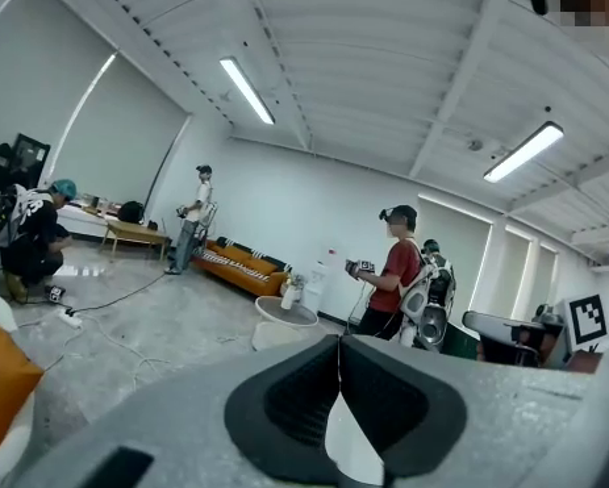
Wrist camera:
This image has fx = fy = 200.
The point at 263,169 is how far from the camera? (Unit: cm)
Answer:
378.9 cm
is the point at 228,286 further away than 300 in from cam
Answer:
Nope
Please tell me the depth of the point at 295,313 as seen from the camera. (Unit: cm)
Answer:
189.4 cm
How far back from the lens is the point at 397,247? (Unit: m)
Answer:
1.187 m
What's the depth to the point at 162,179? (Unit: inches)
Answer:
128.2 in
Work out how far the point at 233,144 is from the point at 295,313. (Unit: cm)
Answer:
388.9 cm
